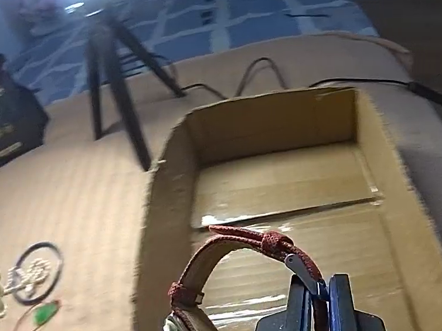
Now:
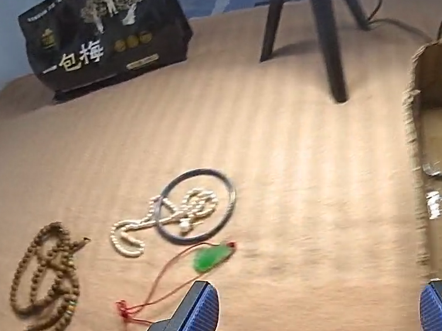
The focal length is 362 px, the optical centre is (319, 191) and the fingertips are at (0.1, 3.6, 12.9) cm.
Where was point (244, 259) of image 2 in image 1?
[65, 312]
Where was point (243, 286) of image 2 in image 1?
out of view
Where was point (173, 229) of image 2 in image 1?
[23, 294]
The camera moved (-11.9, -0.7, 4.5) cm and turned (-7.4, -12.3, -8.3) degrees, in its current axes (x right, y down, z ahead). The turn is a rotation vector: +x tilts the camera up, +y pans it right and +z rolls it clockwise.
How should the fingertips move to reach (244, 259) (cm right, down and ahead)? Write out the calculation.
In image 1: (65, 312)
Lens distortion: too large to triangulate
Depth by eye ≈ 24.7 cm
Right of the camera = (x − centre x) × depth / focal length = (244 − 319) × 24.7 / 362 = -5.1 cm
Down from the camera = (y − centre y) × depth / focal length = (259 − 191) × 24.7 / 362 = 4.6 cm
Offset = (right, down, depth) − fingertips = (-5.1, 4.6, 24.7) − (0.1, 3.6, 12.9) = (-5.2, 1.0, 11.8) cm
Between the fingers? no
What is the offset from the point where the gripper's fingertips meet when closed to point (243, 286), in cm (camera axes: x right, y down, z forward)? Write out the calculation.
In image 1: out of view, so can't triangulate
Depth by eye ≈ 23.5 cm
Right of the camera ≈ -5.1 cm
Down from the camera ≈ 6.4 cm
Offset = (right, down, depth) − fingertips = (-5.1, 6.4, 23.5) − (0.1, 3.6, 12.9) = (-5.2, 2.8, 10.6) cm
Between the fingers? no
